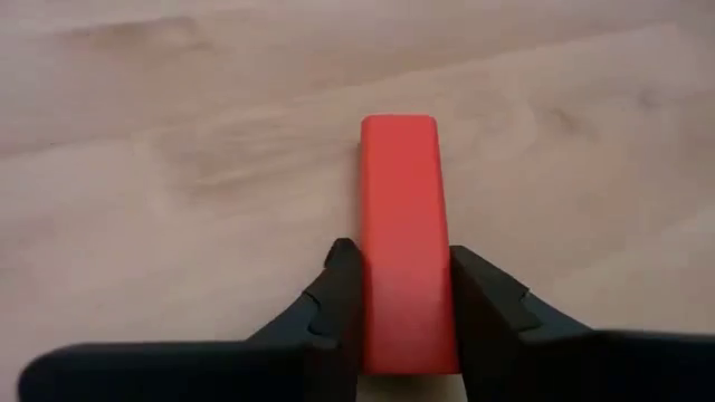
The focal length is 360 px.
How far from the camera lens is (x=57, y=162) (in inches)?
4.07

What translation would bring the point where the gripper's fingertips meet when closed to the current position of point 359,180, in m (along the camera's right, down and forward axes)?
(-0.011, -0.027, 0.008)

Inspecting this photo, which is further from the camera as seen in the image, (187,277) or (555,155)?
(555,155)

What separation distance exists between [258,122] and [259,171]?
17 millimetres

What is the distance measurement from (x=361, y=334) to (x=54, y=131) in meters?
0.107

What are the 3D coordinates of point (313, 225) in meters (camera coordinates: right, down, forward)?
(-0.014, 0.006, 0.109)

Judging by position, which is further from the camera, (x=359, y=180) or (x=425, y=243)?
(x=359, y=180)

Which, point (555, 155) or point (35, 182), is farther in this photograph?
point (555, 155)

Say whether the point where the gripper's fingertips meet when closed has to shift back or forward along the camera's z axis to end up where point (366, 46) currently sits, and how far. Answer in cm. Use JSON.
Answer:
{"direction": "forward", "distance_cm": 2.4}

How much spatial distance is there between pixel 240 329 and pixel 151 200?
0.149ft

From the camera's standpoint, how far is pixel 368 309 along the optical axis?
0.293 feet

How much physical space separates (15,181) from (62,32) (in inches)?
2.05

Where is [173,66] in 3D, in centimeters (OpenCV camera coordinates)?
(-6.2, -4.6, 11.8)

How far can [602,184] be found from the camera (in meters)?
0.131

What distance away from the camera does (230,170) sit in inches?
4.35

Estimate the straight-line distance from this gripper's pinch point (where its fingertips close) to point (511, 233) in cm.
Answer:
4.2

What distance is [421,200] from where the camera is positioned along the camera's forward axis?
0.100 m

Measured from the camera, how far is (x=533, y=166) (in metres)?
0.129

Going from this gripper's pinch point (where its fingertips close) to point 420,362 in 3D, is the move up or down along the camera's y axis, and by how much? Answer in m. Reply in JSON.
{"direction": "down", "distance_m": 0.018}

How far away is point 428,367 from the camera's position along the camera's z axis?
0.084 m

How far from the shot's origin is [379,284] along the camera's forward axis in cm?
9.1

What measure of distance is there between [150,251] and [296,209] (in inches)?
1.65

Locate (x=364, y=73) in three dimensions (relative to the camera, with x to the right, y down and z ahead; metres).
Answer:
(0.002, -0.047, 0.130)

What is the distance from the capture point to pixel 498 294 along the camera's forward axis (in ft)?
0.240

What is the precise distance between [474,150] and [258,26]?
0.089m
